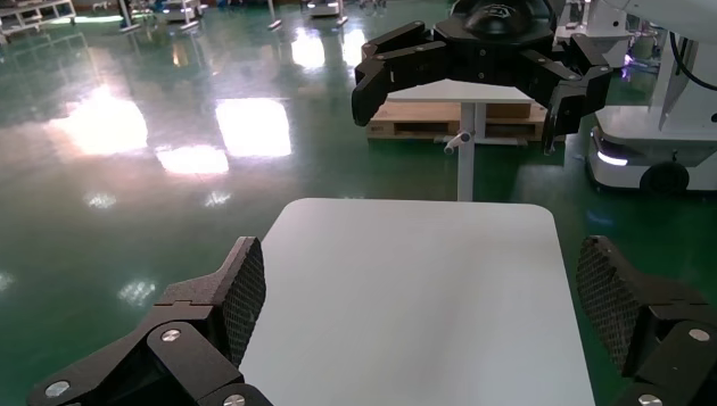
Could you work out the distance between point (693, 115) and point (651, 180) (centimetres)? 24.3 centimetres
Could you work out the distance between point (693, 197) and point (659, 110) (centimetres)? 37.1 centimetres
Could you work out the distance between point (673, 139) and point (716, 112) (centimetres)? 14.5 centimetres
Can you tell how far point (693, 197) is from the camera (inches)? 68.2 inches
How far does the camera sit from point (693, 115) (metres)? 1.559 metres
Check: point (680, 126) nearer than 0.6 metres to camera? Nope
